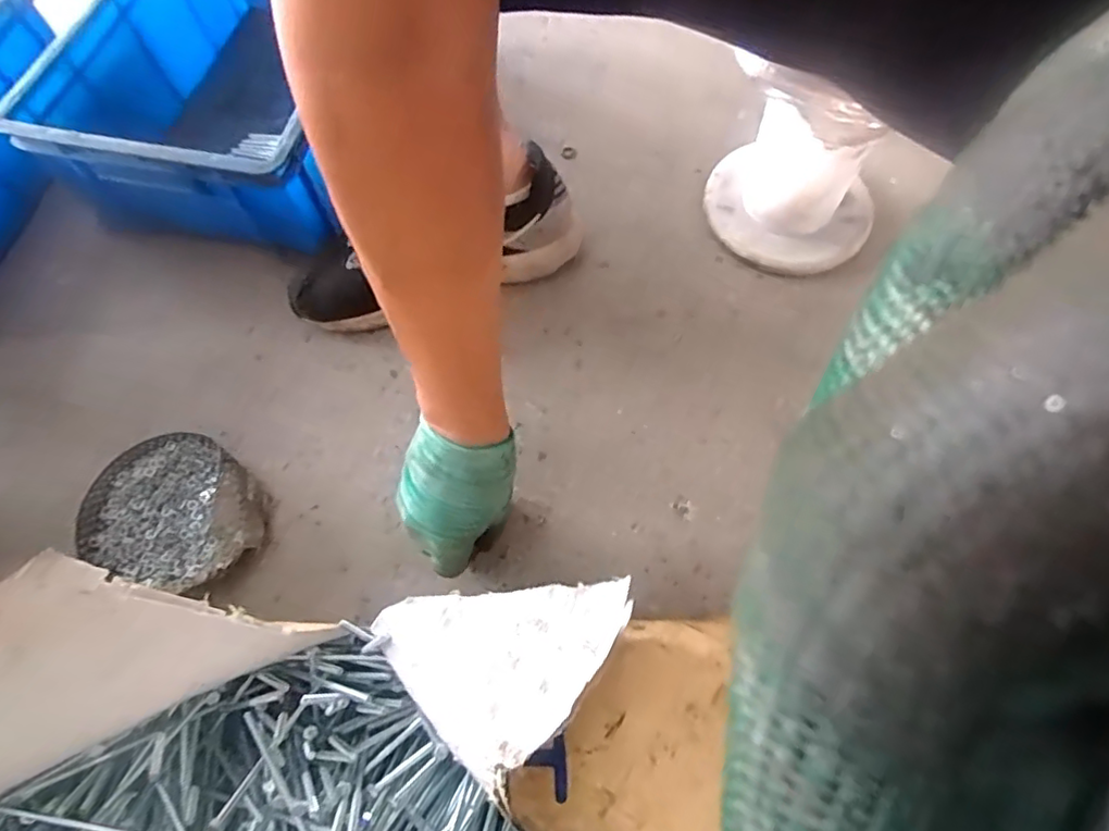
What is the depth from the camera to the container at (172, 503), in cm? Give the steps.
Edge pixels: (76, 515), (269, 515)
True span across the view ~ 16.8 cm
Apparent span = 269 - 76 = 193 px
Focal length ~ 640 px
Distance from the camera = focal length * true span / apparent span = 640 * 16.8 / 193 = 55.7 cm
